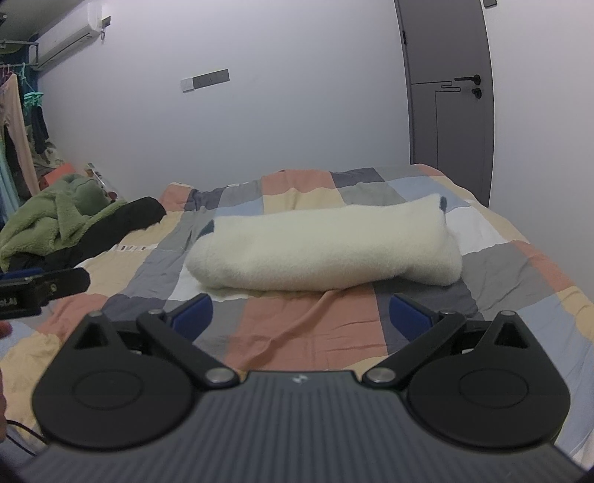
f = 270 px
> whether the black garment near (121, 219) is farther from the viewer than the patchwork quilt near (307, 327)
yes
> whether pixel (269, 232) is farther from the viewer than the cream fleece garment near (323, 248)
yes
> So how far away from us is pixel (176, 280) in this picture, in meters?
0.494 meters
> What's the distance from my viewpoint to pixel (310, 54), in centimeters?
152.9 centimeters
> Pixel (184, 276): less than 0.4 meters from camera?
no
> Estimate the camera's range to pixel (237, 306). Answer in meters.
0.406 meters
